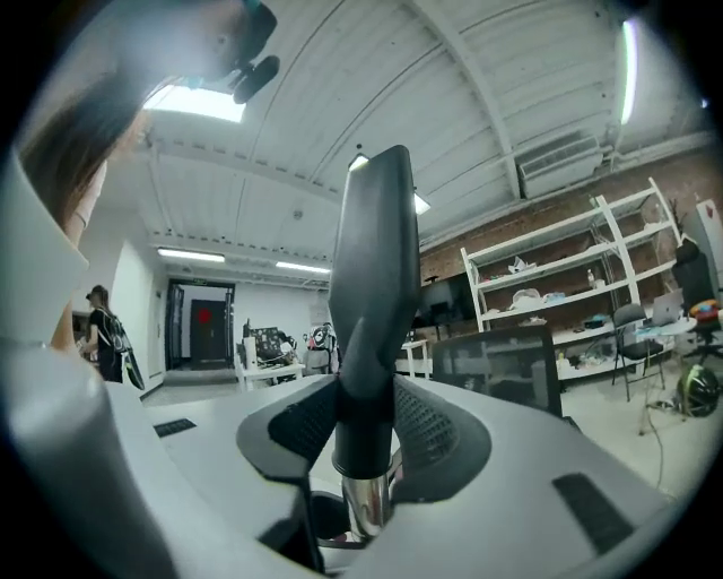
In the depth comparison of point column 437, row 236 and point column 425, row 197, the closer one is point column 425, row 197.
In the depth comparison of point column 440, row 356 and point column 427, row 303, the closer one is point column 440, row 356.
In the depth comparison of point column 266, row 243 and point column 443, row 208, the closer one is point column 443, row 208.
